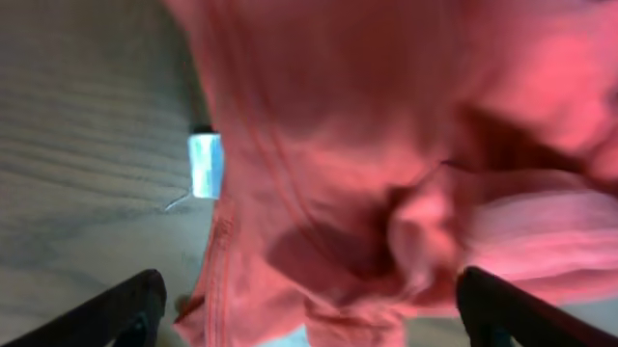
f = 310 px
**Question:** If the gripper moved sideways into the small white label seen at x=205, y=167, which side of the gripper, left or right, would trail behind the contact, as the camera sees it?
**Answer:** right

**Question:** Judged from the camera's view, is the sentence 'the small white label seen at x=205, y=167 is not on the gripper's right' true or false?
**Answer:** true

